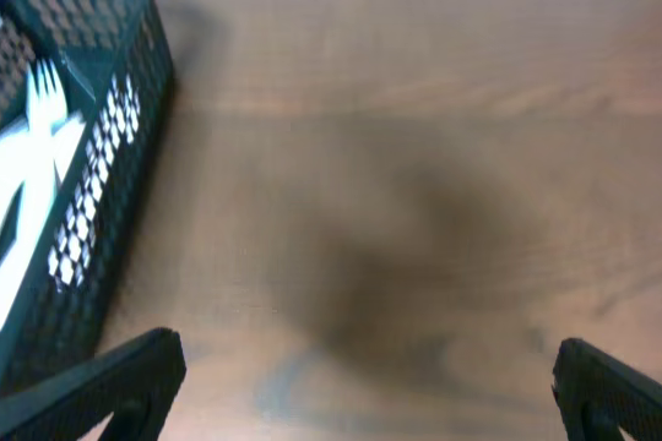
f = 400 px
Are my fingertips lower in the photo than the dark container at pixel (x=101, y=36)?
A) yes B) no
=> A) yes
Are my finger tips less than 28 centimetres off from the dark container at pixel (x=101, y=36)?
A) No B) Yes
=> A) No
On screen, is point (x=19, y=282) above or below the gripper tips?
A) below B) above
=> B) above
